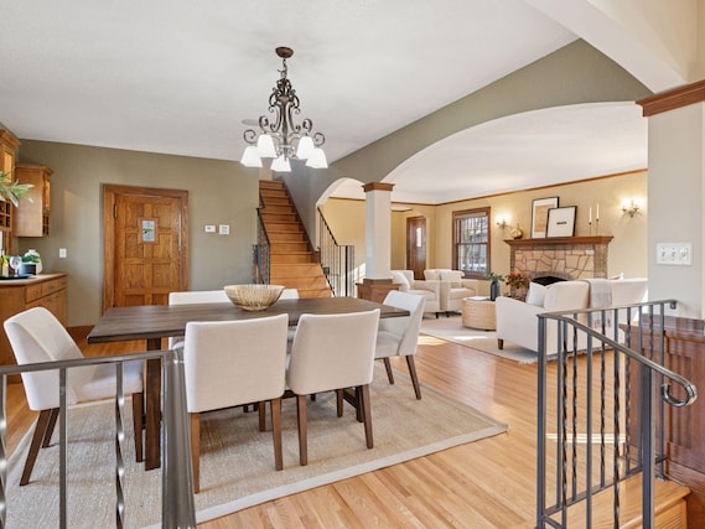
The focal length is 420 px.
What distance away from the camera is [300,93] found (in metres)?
3.63

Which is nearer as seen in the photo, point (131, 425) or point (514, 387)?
point (131, 425)

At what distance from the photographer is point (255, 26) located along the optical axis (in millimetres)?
2589

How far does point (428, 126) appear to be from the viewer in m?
4.12

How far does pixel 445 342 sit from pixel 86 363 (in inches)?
183

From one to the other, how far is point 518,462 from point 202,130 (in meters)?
4.47

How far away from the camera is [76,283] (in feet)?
18.3

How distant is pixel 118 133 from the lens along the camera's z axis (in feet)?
16.3

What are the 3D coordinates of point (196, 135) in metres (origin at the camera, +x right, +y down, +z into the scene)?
(-1.84, -1.52, 5.02)

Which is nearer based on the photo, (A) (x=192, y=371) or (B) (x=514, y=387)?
(A) (x=192, y=371)

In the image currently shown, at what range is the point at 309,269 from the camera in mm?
6864

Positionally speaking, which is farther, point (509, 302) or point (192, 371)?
point (509, 302)

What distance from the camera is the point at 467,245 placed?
373 inches

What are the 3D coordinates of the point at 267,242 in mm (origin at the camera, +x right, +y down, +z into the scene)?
(-1292, -337, 6420)

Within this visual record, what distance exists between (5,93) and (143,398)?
3135 mm

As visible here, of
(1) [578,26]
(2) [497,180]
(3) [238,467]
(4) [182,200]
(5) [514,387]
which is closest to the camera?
(1) [578,26]

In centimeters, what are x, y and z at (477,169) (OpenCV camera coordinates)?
(205, -156, 681)

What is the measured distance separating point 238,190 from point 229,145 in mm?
1091

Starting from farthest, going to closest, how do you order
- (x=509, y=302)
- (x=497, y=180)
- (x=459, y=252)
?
(x=459, y=252) → (x=497, y=180) → (x=509, y=302)

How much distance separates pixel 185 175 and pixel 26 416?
3.88m

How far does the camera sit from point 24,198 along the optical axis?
4729mm

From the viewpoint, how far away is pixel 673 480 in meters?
2.14

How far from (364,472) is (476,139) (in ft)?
13.4
